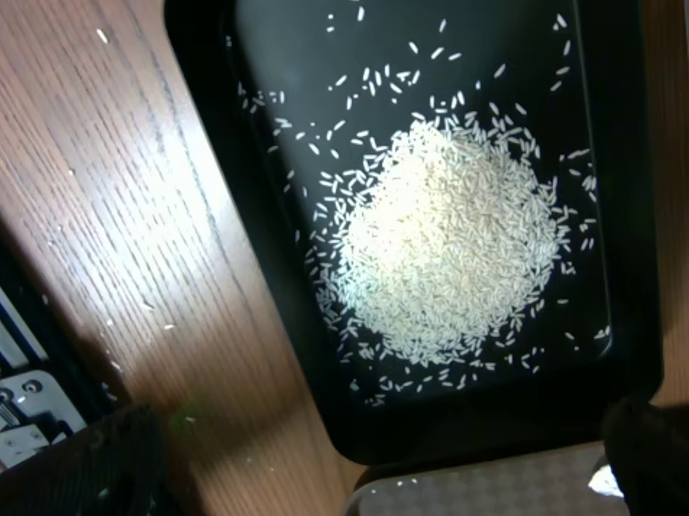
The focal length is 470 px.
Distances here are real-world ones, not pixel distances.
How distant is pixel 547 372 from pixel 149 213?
25.8 cm

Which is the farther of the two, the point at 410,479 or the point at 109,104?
the point at 410,479

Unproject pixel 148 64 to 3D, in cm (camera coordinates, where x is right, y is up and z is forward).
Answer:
(-9.7, 9.7, 24.1)

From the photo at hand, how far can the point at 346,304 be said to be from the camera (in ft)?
0.923

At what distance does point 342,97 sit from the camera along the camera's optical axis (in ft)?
0.775

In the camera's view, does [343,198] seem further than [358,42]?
Yes

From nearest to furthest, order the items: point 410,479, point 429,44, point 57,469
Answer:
point 57,469 < point 429,44 < point 410,479

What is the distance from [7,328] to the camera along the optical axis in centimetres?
29.1

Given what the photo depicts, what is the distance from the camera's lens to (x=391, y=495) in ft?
1.113

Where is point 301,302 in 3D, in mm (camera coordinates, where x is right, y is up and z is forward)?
(-24, -26, 278)

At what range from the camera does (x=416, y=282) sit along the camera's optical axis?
27.2cm

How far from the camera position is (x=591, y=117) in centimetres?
22.7

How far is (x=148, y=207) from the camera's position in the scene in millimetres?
271

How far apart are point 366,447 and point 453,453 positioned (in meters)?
0.055

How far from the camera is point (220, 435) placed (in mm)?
334

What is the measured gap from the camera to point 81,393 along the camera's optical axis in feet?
1.020

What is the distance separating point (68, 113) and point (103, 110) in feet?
0.062

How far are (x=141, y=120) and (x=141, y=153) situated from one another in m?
0.018

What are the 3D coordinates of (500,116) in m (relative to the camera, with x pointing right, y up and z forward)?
(0.079, 0.072, 0.232)

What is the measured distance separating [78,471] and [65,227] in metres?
0.245

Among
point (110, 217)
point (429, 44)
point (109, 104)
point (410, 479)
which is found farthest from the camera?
point (410, 479)

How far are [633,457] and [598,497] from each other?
0.310 m
